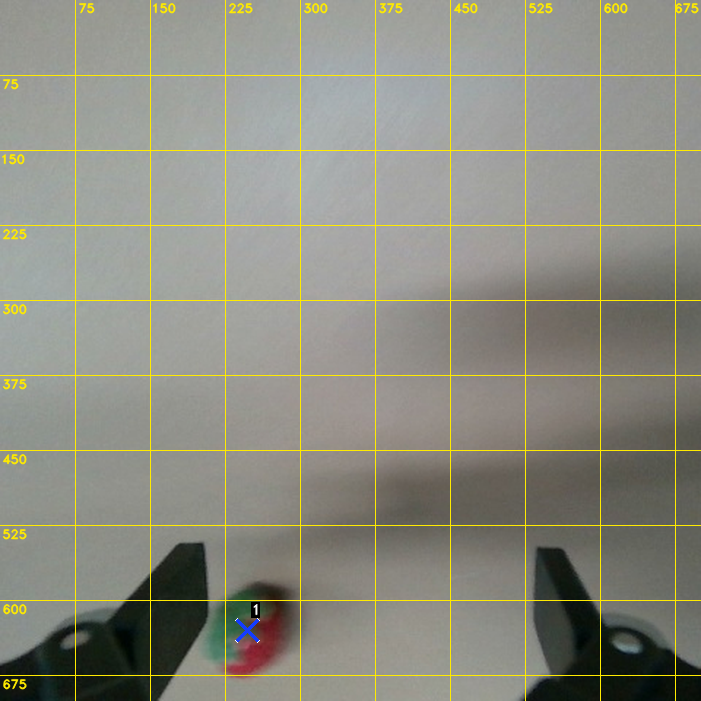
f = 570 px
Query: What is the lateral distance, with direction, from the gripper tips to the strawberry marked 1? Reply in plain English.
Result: It comes to 2.2 inches to the left.
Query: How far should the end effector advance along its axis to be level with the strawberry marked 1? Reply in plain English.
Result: It's 2.4 inches.
